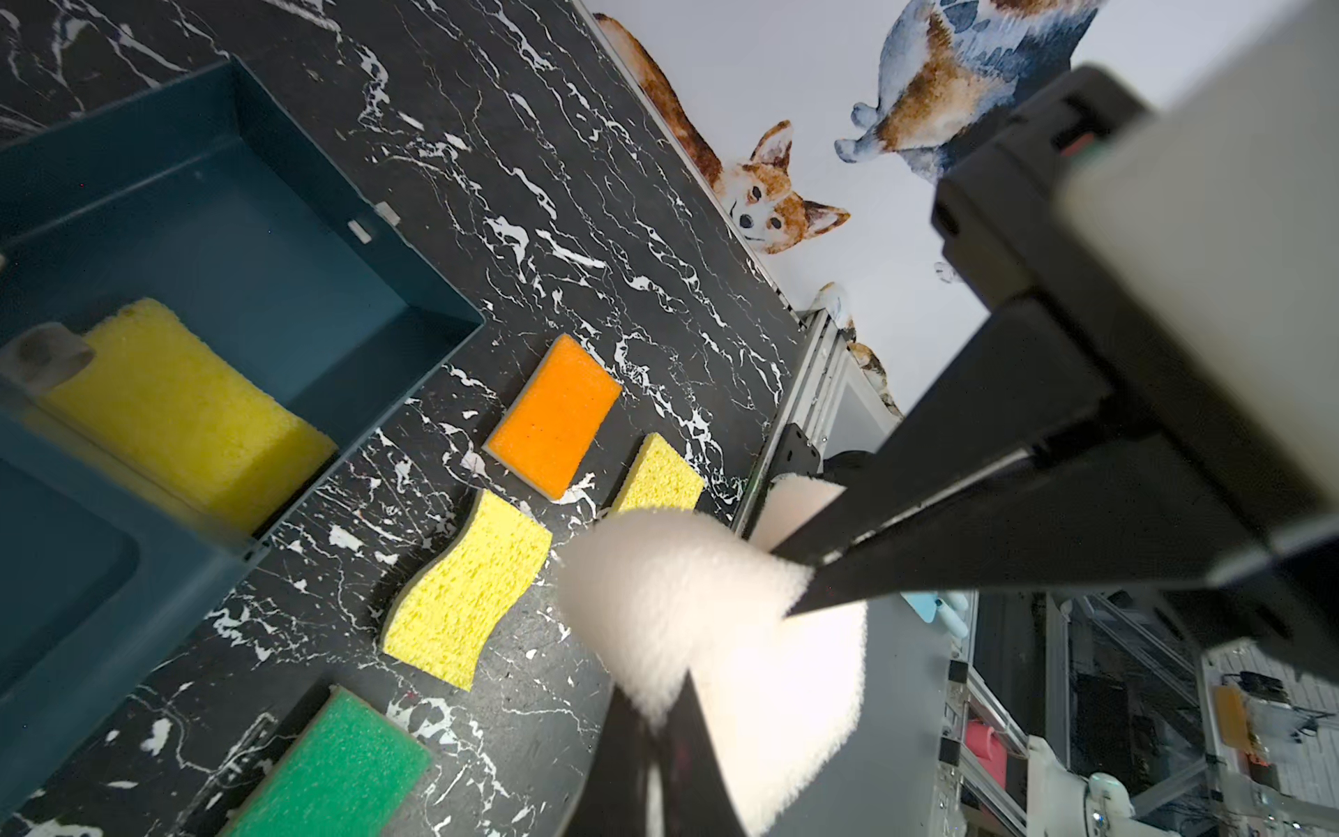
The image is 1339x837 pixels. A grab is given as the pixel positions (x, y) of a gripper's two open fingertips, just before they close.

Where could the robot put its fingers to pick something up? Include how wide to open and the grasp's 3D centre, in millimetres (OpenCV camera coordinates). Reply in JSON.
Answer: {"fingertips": [[412, 546], [514, 613]], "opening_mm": 87, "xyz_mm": [-133, 114, 330]}

